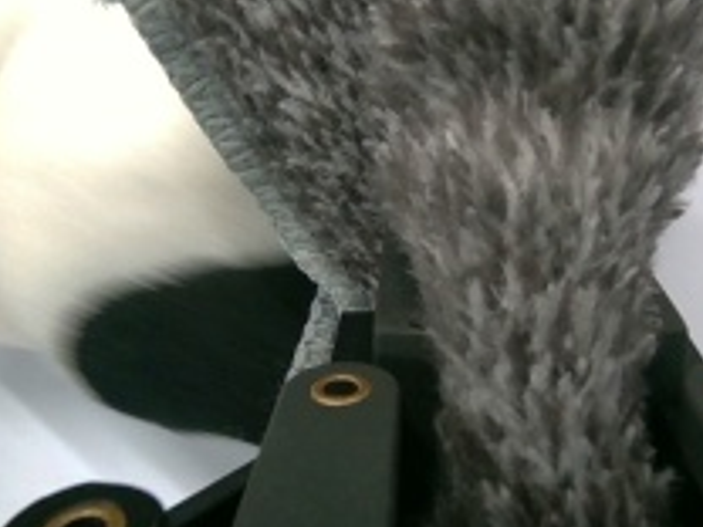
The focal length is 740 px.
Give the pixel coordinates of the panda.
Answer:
(28,231)

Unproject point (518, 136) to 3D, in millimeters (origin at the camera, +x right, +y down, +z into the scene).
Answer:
(18, -14, 77)

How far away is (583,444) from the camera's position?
0.070m

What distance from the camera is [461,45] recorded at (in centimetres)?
8.1

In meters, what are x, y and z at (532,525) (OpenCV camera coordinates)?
(0.017, 0.025, 0.069)

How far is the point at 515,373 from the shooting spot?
0.241ft

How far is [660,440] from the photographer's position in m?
0.076

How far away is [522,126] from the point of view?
0.077 m

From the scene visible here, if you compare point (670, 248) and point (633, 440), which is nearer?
point (633, 440)

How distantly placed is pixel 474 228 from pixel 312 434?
2.7 centimetres

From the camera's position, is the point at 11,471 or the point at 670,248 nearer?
the point at 670,248

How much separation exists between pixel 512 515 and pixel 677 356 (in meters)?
0.027

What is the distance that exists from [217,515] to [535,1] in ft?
0.203

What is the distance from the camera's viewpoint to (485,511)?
7.2 cm

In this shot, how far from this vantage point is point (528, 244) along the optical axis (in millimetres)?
75

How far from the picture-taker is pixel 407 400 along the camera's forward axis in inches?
3.24

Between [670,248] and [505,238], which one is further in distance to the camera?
[670,248]

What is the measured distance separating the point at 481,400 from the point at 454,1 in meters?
0.044
